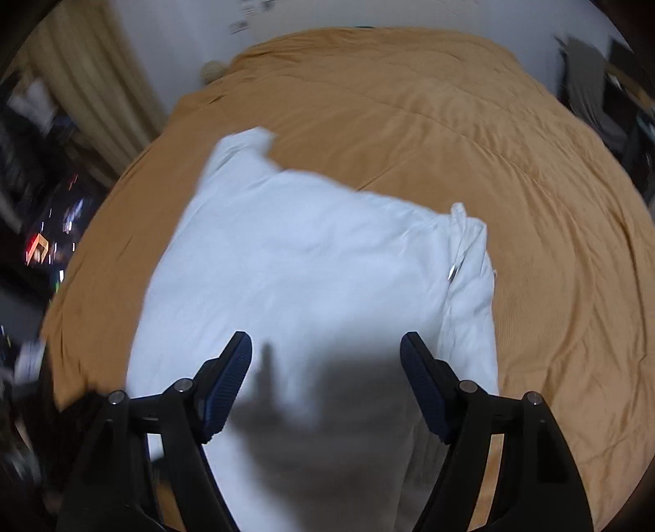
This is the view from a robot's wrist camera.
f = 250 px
depth to point (118, 174): 1180 millimetres
camera depth of point (319, 321): 184 millimetres
greater camera distance (point (390, 66), point (164, 181)): Point (390, 66)
measured depth of point (488, 154): 361 millimetres
point (403, 402) camera depth: 149 millimetres
depth reading for point (390, 200): 210 millimetres
point (403, 402)–point (488, 154) distance: 450 millimetres
dist point (390, 200) to point (164, 181): 585 millimetres
